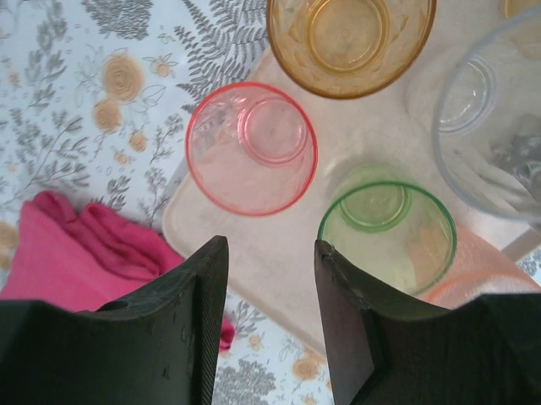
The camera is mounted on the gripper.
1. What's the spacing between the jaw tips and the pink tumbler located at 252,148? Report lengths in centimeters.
Roughly 16.1 cm.
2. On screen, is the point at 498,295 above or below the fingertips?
Below.
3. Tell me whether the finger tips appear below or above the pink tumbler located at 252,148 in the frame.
Below.
